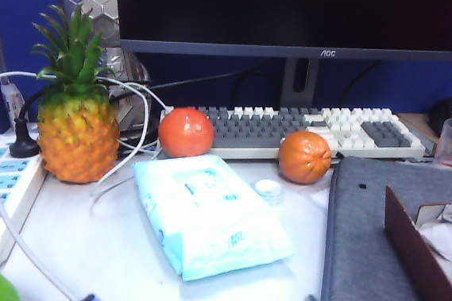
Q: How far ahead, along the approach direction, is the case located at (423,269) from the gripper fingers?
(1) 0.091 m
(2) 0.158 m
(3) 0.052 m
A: 2
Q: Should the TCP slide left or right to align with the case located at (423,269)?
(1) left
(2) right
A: 2
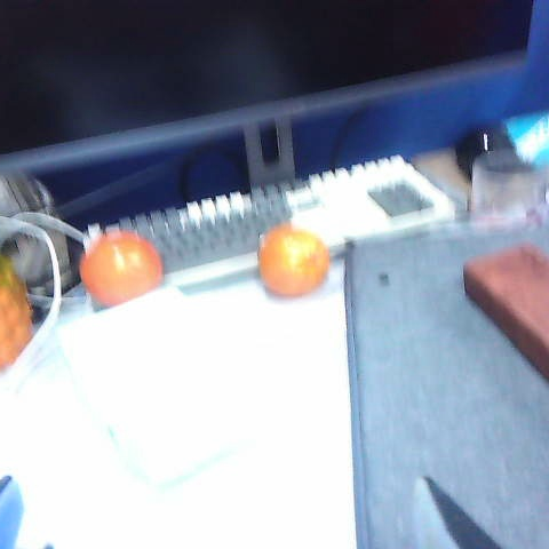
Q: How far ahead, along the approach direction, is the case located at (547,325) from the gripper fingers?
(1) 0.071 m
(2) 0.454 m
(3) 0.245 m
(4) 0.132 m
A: 3
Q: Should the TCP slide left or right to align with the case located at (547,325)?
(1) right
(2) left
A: 1
